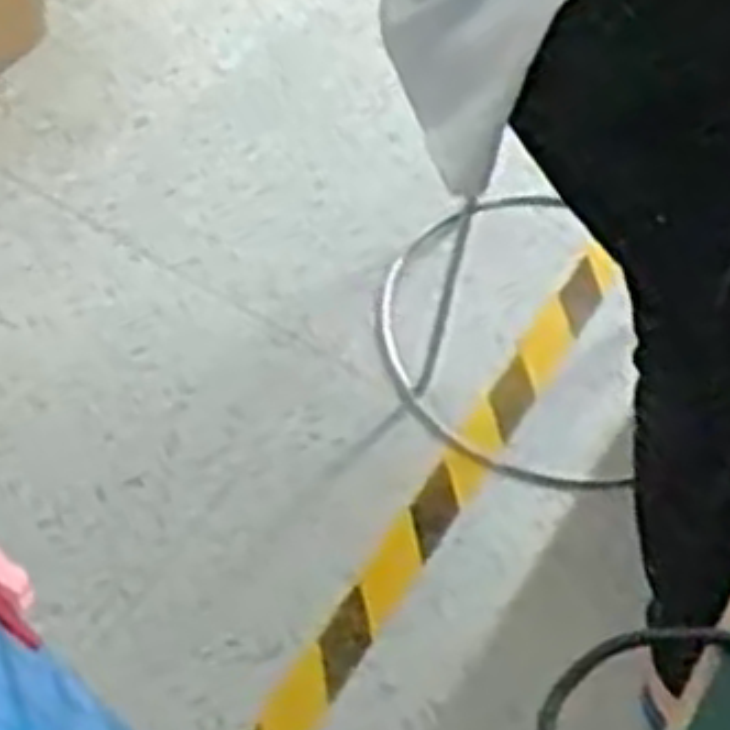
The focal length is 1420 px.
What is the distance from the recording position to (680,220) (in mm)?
1034

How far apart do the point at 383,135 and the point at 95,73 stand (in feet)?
1.180

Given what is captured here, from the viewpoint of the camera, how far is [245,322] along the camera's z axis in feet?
4.831

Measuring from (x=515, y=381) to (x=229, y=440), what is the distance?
0.298m

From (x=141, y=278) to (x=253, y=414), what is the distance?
205 mm

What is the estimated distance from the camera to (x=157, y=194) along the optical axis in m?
1.556

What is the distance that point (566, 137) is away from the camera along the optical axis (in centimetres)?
102.0

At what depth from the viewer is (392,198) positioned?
1573 mm

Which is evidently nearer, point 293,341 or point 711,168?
point 711,168

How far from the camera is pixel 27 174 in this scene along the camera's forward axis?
1559mm

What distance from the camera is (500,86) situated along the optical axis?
3.309ft

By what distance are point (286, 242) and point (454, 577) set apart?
40.9cm

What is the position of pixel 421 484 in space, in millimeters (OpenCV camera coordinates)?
(51, 111, 1364)

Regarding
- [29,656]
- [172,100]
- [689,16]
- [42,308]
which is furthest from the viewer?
[172,100]

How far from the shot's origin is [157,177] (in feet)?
5.176

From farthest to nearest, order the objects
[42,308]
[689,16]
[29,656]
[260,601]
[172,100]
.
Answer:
[172,100]
[42,308]
[260,601]
[689,16]
[29,656]

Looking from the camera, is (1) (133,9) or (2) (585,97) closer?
(2) (585,97)

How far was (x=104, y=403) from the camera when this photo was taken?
1.383 m

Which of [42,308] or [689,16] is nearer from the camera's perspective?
[689,16]

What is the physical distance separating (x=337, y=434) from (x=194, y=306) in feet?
0.689

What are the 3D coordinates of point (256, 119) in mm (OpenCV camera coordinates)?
(-127, -287, 1645)

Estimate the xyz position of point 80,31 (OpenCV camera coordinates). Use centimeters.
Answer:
(-34.9, -40.9, 170.0)

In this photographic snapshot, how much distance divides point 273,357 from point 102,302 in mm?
188
